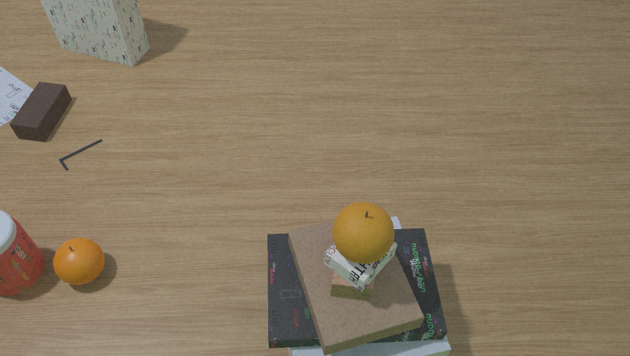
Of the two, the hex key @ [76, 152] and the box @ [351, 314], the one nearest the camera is the box.
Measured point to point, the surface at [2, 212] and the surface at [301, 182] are 41.3 cm apart.
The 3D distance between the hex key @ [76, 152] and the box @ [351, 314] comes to 54.8 cm.
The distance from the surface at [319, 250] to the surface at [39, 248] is 42.1 cm.
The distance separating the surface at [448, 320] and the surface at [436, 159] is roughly 28.2 cm.
